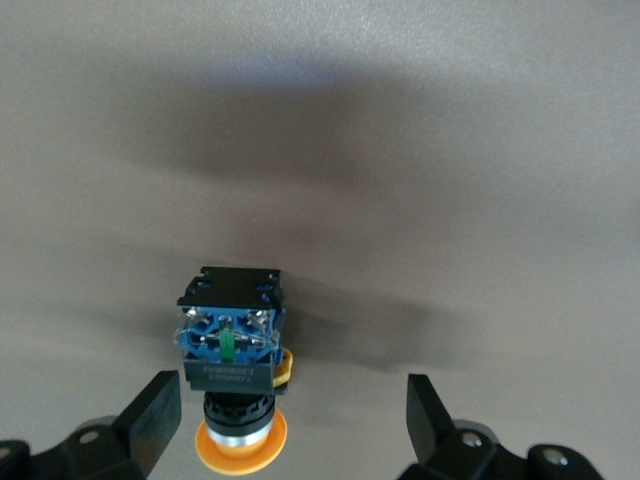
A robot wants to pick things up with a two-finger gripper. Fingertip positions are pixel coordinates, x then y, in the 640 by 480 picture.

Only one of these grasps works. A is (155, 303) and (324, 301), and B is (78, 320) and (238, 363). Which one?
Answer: A

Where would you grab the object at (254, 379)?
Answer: [[162, 299], [323, 345]]

